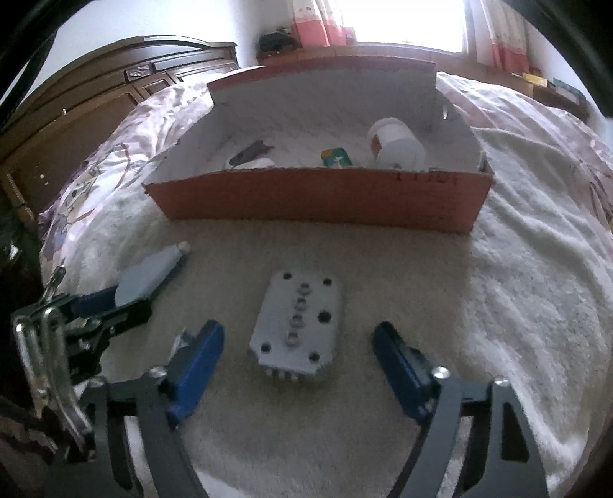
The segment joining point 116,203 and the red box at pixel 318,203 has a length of 291 mm.
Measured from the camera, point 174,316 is 151 mm away.
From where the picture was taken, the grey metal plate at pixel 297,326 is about 114 mm away.
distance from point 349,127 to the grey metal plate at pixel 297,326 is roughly 238 mm
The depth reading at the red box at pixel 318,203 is 152 mm.
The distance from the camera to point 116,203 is 253 mm.
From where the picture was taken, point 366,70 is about 179 mm away.
